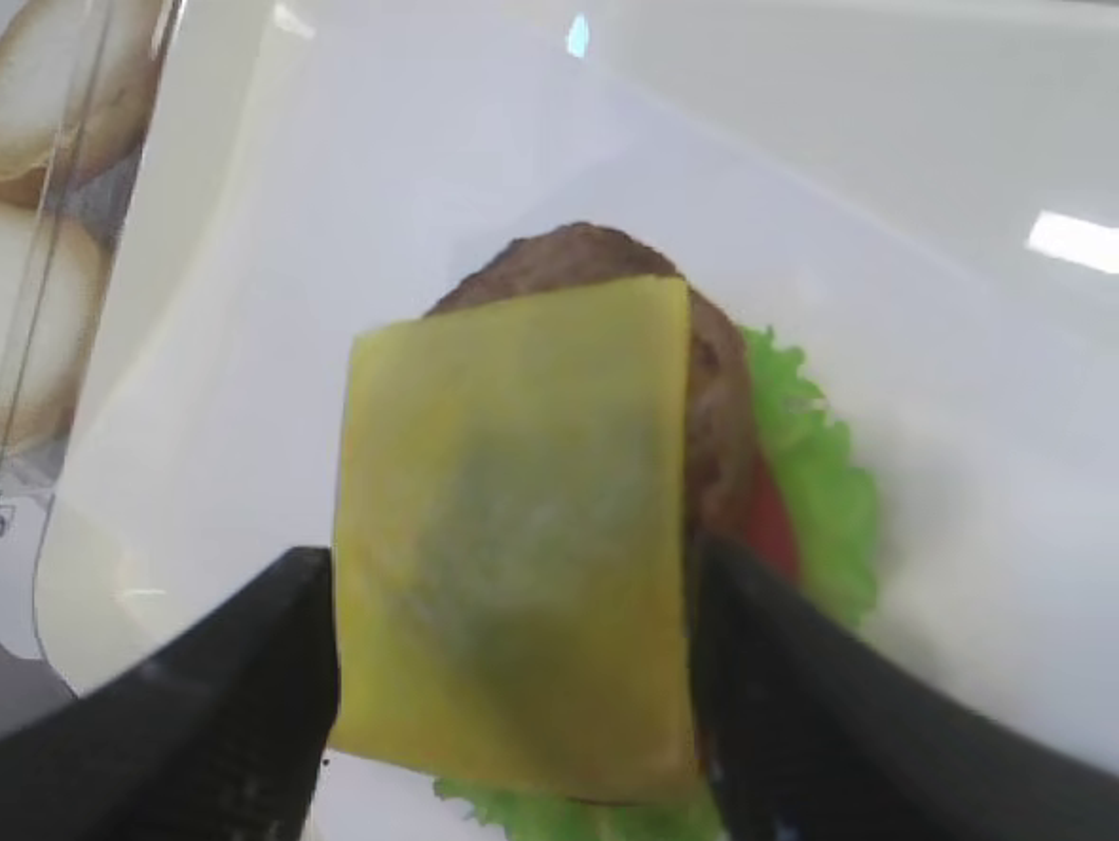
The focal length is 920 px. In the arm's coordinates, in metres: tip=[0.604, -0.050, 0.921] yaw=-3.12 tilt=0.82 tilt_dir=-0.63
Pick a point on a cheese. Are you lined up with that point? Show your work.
Cheese: pixel (513, 551)
Going straight down, the gripper lands at: (652, 597)
Gap right in the image ≈ -0.028 m
Gap up in the image ≈ 0.006 m
Image right, in the arm's axes = (cos(yaw), sin(yaw)) = (cos(-3.12), sin(-3.12)) = (-1.000, -0.022)
Image up, in the arm's axes = (-sin(yaw), cos(yaw)) = (0.022, -1.000)
Move = gap right × image right + gap up × image up = -0.028 × (-1.000, -0.022) + 0.006 × (0.022, -1.000) = (0.028, -0.005) m
Target = tip + move = (0.604, -0.050) + (0.028, -0.005) = (0.632, -0.055) m
Distance to move = √(0.028² + (-0.005)²) = 0.028 m
Lined up (within 0.02 m)? 0.028 ≥ 0.02, so no
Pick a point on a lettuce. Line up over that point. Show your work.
Lettuce: pixel (835, 494)
Going straight down, the gripper lands at: (652, 597)
Gap right in the image ≈ 0.020 m
Gap up in the image ≈ 0.017 m
Image right, in the arm's axes = (cos(yaw), sin(yaw)) = (cos(-3.12), sin(-3.12)) = (-1.000, -0.022)
Image up, in the arm's axes = (-sin(yaw), cos(yaw)) = (0.022, -1.000)
Move = gap right × image right + gap up × image up = 0.020 × (-1.000, -0.022) + 0.017 × (0.022, -1.000) = (-0.020, -0.017) m
Target = tip + move = (0.604, -0.050) + (-0.020, -0.017) = (0.584, -0.067) m
Distance to move = √((-0.020)² + (-0.017)²) = 0.026 m
Lined up already (within 0.02 m)? 0.026 ≥ 0.02, so no
